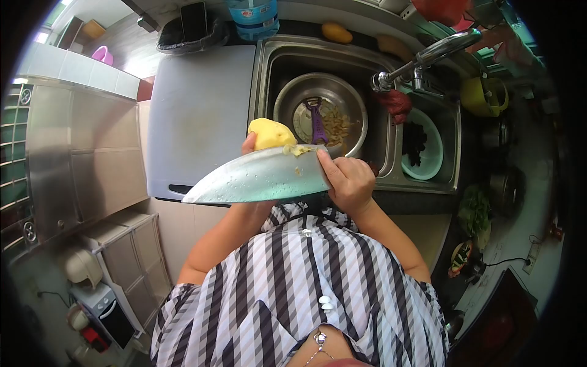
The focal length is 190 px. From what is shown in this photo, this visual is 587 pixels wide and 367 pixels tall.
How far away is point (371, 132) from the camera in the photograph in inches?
25.42

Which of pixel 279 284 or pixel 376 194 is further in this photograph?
pixel 376 194

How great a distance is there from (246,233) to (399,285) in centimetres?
24.2

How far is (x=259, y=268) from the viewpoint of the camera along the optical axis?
7.61 inches

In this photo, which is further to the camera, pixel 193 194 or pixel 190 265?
pixel 190 265

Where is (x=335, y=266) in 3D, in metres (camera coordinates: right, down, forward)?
(0.062, 0.096, 0.201)

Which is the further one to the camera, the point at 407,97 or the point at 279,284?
the point at 407,97

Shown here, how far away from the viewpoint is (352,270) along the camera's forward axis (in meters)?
0.193

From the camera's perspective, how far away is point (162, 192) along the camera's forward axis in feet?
1.561

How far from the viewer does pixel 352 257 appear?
207 mm

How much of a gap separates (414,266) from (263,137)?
1.197 feet

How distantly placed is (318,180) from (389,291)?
188 mm

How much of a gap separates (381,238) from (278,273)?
22.8cm

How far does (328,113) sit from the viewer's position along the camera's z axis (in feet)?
2.244

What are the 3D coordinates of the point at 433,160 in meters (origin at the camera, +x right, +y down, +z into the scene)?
(0.641, -0.106, 0.603)

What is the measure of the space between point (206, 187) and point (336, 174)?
18.6cm

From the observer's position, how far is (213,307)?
168 mm

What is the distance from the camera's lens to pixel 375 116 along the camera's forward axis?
0.603 m

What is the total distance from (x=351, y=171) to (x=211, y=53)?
1.573ft

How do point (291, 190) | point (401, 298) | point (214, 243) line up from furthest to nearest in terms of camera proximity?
point (214, 243) > point (291, 190) > point (401, 298)

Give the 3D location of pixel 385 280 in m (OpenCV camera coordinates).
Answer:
(0.123, 0.115, 0.179)

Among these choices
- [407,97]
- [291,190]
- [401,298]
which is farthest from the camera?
[407,97]

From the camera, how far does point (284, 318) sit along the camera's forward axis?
148mm
